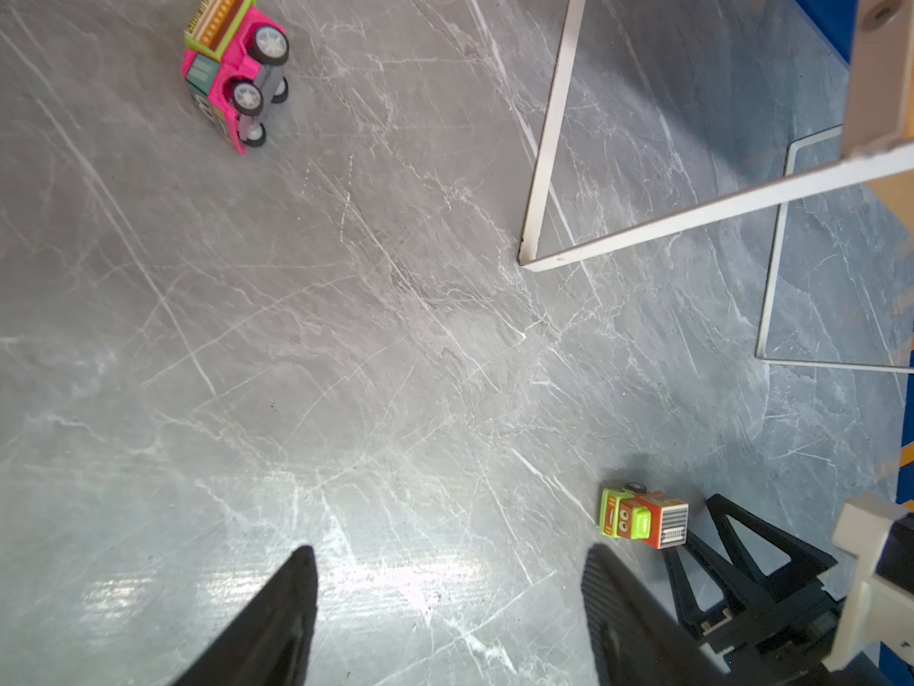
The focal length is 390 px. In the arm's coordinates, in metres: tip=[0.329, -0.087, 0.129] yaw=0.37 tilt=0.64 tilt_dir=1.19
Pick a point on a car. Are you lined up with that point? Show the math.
Car: pixel (234, 73)
Where the gripper would land if it went straight down: (344, 449)
Offset right in the picture ≈ -0.046 m
Offset up in the picture ≈ 0.147 m
Picture right, in the arm's axes = (cos(yaw), sin(yaw)) = (cos(0.37), sin(0.37)) = (0.932, 0.362)
Picture up, in the arm's axes = (-sin(yaw), cos(yaw)) = (-0.362, 0.932)
Move = offset right · picture right + offset up · picture up = -0.046 · (0.932, 0.362) + 0.147 · (-0.362, 0.932) = (-0.096, 0.120) m
New position = tip + move = (0.329, -0.087) + (-0.096, 0.120) = (0.233, 0.033) m
Length of the move = √((-0.096)² + 0.120²) = 0.154 m
Lined up (within 0.02 m)? 0.154 ≥ 0.02, so no
